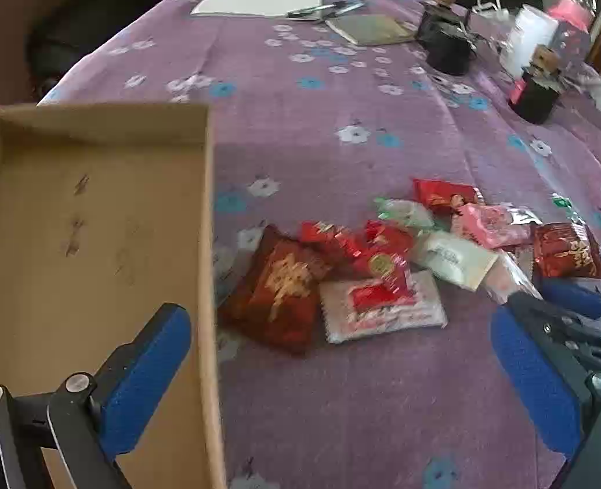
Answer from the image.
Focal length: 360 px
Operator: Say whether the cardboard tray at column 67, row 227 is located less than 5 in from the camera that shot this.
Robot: no
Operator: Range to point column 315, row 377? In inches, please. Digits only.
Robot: 7.3
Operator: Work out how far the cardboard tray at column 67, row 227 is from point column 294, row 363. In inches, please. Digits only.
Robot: 6.8
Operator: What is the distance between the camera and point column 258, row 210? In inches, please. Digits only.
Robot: 9.5
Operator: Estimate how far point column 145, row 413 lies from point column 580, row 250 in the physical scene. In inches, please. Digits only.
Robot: 11.7
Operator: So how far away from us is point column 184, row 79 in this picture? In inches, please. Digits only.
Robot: 12.4
